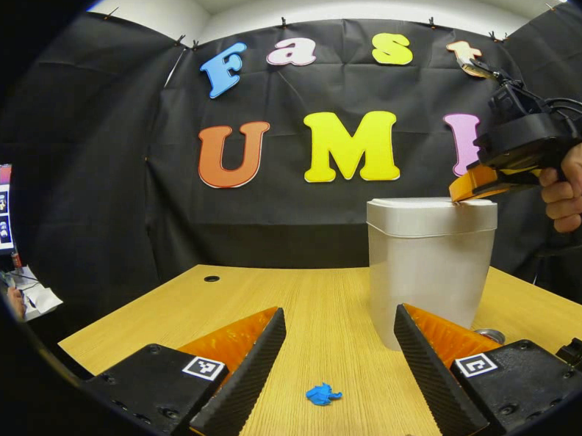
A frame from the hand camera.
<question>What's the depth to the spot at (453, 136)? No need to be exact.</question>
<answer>~0.64 metres</answer>
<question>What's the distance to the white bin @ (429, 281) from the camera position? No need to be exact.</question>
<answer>~0.26 metres</answer>
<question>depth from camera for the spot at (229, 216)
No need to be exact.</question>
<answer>~0.82 metres</answer>
